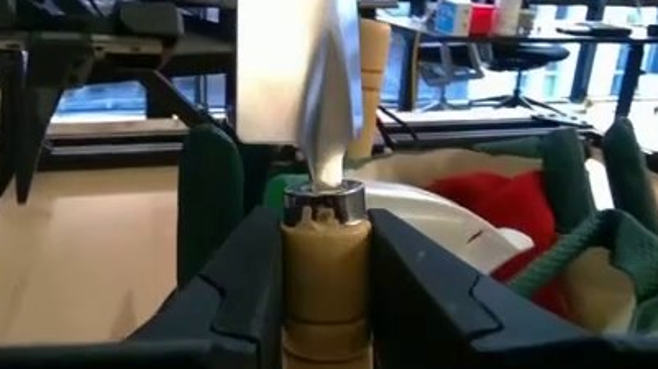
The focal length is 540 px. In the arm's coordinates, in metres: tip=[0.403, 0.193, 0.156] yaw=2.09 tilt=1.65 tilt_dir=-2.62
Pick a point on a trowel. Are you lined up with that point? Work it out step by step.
Trowel: at (302, 22)
Going straight down, the gripper lands at: (331, 226)
Error right in the picture ≈ -0.006 m
Error up in the picture ≈ 0.002 m
Picture right, in the arm's axes = (cos(yaw), sin(yaw)) = (cos(2.09), sin(2.09)) = (-0.496, 0.868)
Picture up, in the arm's axes = (-sin(yaw), cos(yaw)) = (-0.868, -0.496)
Move = error right × picture right + error up × picture up = -0.006 × (-0.496, 0.868) + 0.002 × (-0.868, -0.496) = (0.001, -0.006) m
Goal = tip + move = (0.403, 0.193) + (0.001, -0.006) = (0.404, 0.187) m
Length of the move = √(0.001² + (-0.006)²) = 0.006 m
Lined up (within 0.02 m)? 0.006 < 0.02, so yes
